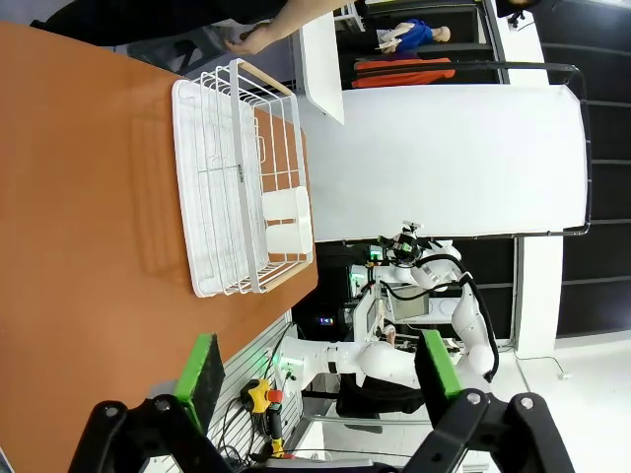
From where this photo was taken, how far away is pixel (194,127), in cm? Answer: Depth: 64.7 cm.
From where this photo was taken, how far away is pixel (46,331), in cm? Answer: Depth: 34.1 cm.
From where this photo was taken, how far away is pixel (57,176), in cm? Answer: Depth: 36.8 cm.
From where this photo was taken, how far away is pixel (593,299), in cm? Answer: Depth: 295.2 cm.
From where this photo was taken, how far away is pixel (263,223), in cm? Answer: Depth: 90.4 cm.
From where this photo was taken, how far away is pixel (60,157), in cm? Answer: Depth: 37.1 cm.
